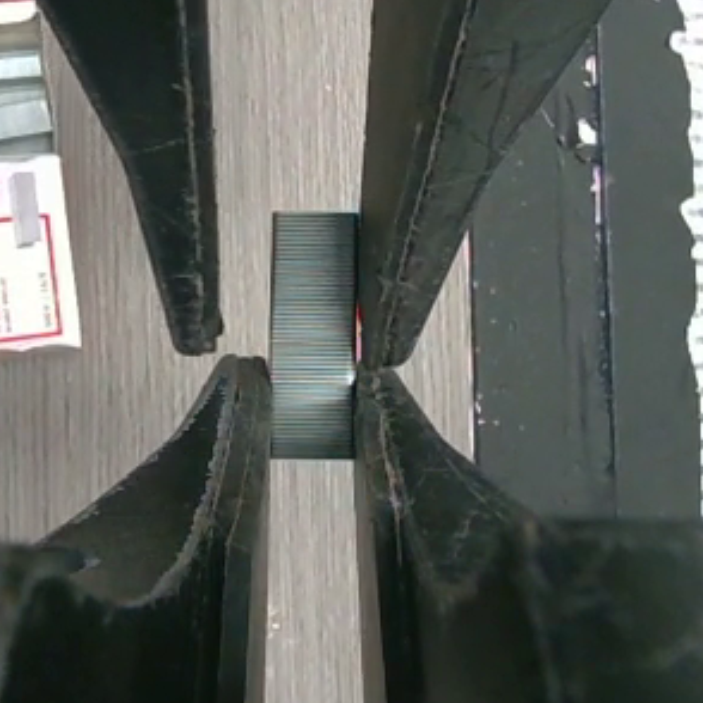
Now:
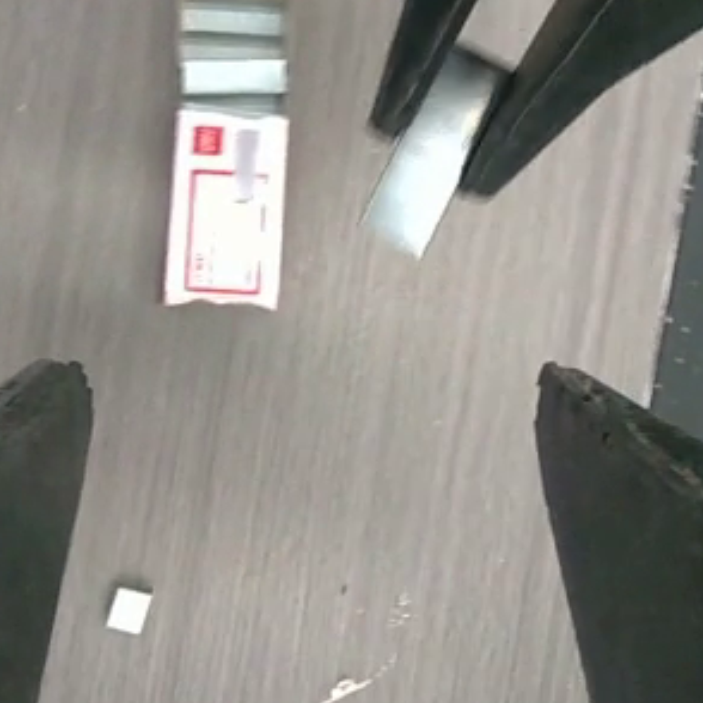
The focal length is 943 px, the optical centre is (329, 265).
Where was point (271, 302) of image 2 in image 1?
[76, 339]
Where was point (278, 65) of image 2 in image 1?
[40, 105]
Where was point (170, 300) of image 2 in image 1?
out of view
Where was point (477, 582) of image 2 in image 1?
[339, 576]
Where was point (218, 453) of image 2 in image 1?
[52, 502]
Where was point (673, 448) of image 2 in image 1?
on the gripper
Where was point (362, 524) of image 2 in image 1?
hidden
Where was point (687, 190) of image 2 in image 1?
hidden
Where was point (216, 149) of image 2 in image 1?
out of view
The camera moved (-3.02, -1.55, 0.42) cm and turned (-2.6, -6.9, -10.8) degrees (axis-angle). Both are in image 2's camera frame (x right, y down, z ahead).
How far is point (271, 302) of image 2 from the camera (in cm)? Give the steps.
Same point in image 1: (76, 339)
Lens distortion: small
Without the rotation = (76, 339) rotated by (2.6, 6.9, 10.8) degrees = (189, 258)
Shift in x = 189 - 271 = -82 px
Pixels from centre = 189 - 329 = -140 px
Depth = (focal length * move right - pixels from centre * move ahead) / shift = (943 * (-3.02) - (-140) * 0.42) / (-82) = (-2847.86 - (-58.8)) / (-82) = -2789.06 / (-82) = 34.0 cm
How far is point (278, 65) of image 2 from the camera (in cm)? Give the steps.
Same point in image 1: (40, 105)
Lens distortion: small
Without the rotation = (40, 105) rotated by (2.6, 6.9, 10.8) degrees = (196, 26)
Shift in x = 196 - 278 = -82 px
Pixels from centre = 196 - 329 = -133 px
Depth = (focal length * move right - pixels from centre * move ahead) / shift = (943 * (-3.02) - (-133) * 0.42) / (-82) = (-2847.86 - (-55.86)) / (-82) = -2792 / (-82) = 34.0 cm
